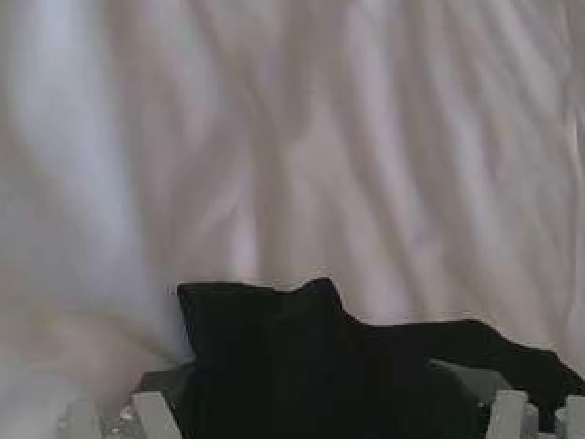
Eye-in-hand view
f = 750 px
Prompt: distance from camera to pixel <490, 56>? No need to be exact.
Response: 0.63 metres

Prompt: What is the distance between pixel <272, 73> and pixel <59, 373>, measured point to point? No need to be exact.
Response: 0.20 metres

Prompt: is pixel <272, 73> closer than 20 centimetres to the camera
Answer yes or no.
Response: no

